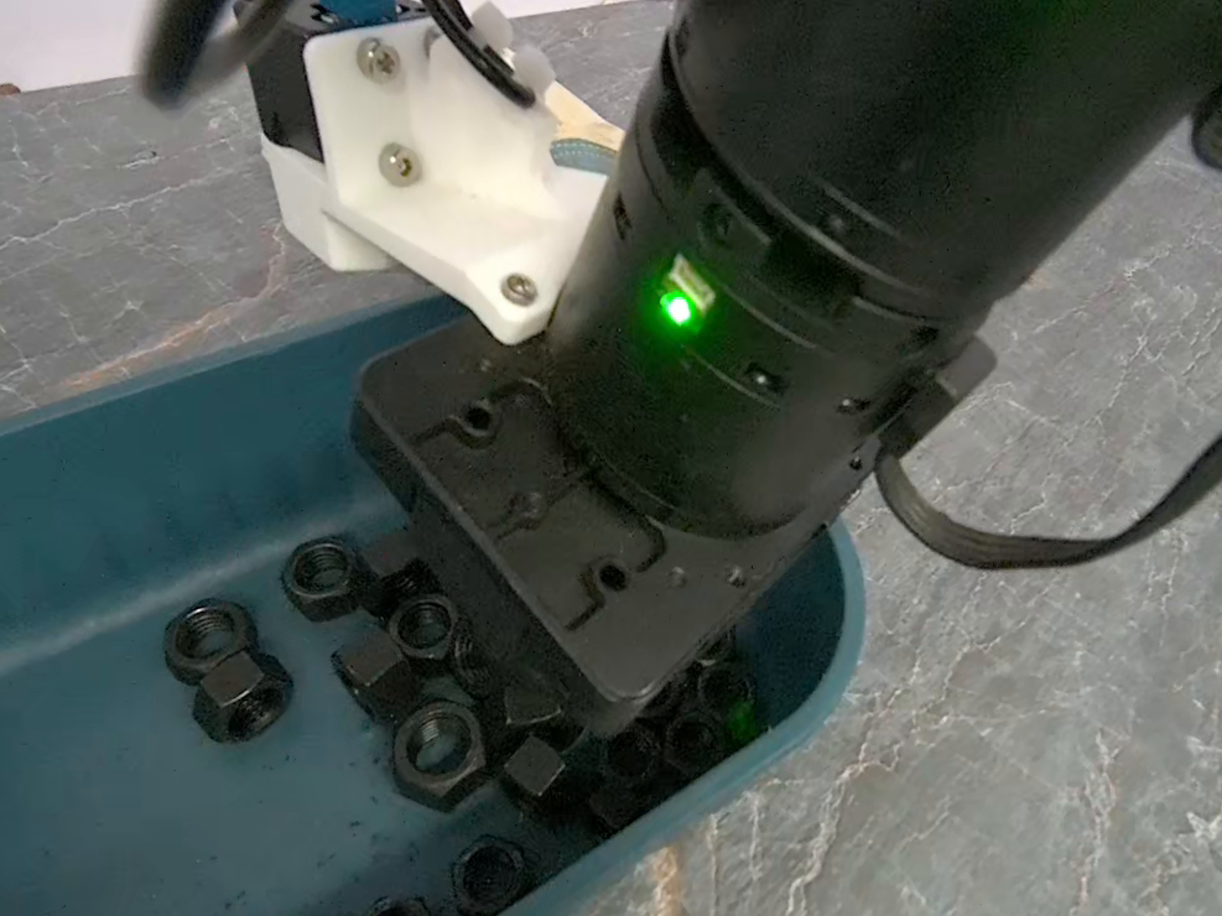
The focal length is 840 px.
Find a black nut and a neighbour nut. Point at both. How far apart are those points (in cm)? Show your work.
Black nut: at (245, 690), depth ≈ 21.6 cm
Neighbour nut: at (378, 674), depth ≈ 22.0 cm
Gap across the image ≈ 3.3 cm
Depth gap = 22.0 - 21.6 = 0.4 cm
Distance = √(gap across the image² + depth gap²) = √(3.3² + 0.4²) = 3.3 cm
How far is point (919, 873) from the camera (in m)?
0.234
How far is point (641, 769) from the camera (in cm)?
22.8
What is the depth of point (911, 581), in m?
0.291
